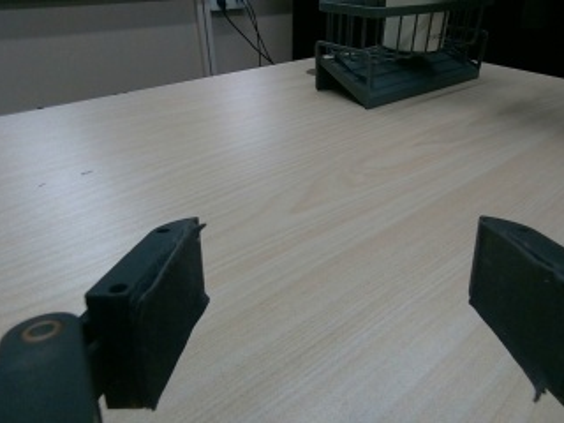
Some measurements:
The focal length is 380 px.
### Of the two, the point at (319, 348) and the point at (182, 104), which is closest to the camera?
In the comparison between the point at (319, 348) and the point at (182, 104), the closer to the camera is the point at (319, 348).

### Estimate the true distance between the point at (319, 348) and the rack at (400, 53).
The distance of the point at (319, 348) from the rack at (400, 53) is about 45.3 cm.

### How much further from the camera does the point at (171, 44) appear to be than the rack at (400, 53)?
From the viewpoint, the point at (171, 44) is farther than the rack at (400, 53) by approximately 119.6 cm.

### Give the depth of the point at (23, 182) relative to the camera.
The distance between the lens and the point at (23, 182) is 32.1 cm.

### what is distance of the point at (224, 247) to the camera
By my estimate, the point at (224, 247) is 24.2 cm from the camera.

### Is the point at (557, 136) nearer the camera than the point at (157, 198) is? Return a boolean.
False

